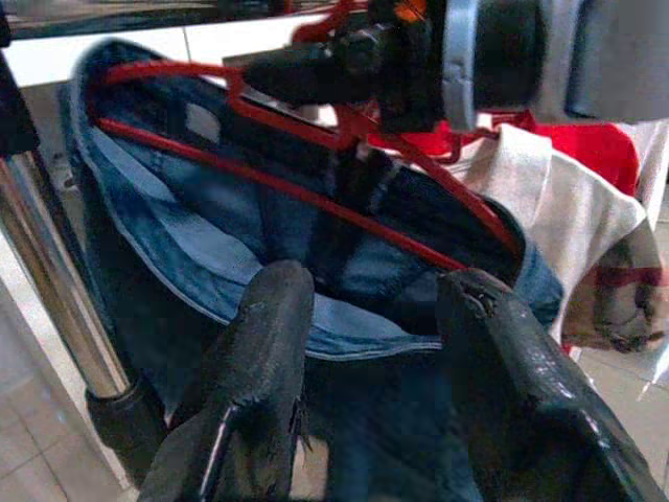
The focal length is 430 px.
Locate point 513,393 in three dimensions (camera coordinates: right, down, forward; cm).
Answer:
(2.6, 2.1, 6.2)

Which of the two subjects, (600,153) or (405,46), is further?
(600,153)

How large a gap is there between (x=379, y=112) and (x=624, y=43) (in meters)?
0.095

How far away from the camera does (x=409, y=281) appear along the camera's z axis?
277 millimetres

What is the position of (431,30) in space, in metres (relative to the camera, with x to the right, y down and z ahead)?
(0.036, -0.083, 0.160)

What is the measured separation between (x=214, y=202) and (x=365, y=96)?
15.2 centimetres

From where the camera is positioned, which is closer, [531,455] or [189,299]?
[531,455]

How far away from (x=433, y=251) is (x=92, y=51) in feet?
0.774

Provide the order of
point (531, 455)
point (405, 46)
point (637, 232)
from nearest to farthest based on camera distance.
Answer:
1. point (531, 455)
2. point (405, 46)
3. point (637, 232)

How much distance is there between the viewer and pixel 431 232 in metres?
0.263

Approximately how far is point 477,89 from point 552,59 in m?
0.027

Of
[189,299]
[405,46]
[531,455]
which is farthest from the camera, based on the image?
[189,299]

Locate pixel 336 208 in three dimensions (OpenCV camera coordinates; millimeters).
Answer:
(-1, -27, 278)

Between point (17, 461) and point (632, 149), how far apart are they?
1.266 meters

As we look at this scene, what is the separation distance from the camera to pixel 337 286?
29.9cm

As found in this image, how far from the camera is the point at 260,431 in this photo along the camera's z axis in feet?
0.199

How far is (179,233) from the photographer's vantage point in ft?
0.902

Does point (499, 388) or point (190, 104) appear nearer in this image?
point (499, 388)

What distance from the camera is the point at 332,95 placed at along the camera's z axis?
19.5 centimetres

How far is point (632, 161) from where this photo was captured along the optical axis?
1.517 feet

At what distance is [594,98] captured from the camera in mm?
149

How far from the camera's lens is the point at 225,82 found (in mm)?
251

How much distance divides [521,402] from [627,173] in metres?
0.512
